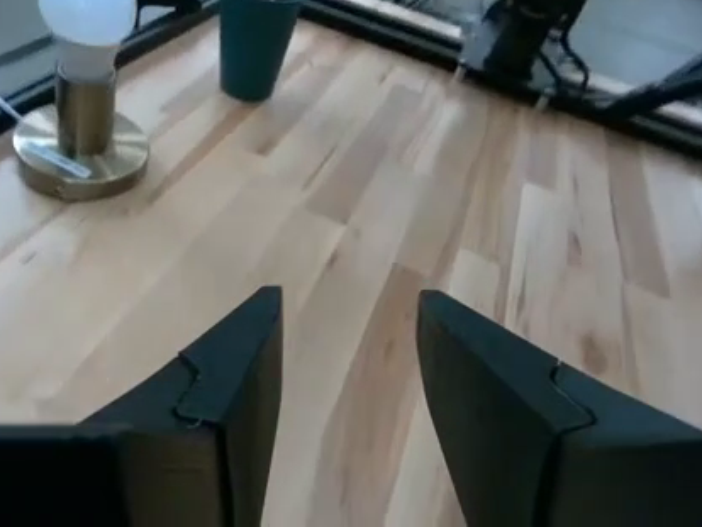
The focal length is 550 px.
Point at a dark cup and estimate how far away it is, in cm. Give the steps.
Position in the image: (256, 17)
Endpoints: (221, 24), (287, 46)
Size in pixels = sqrt((287 - 221)^2 + (46 - 24)^2) = 70 px
Actual size: about 6.4 cm
Depth = focal length * actual size / size in pixels = 550 * 6.4 / 70 = 50.3 cm
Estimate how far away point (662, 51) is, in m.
3.03
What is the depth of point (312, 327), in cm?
35.0
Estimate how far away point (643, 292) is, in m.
0.45
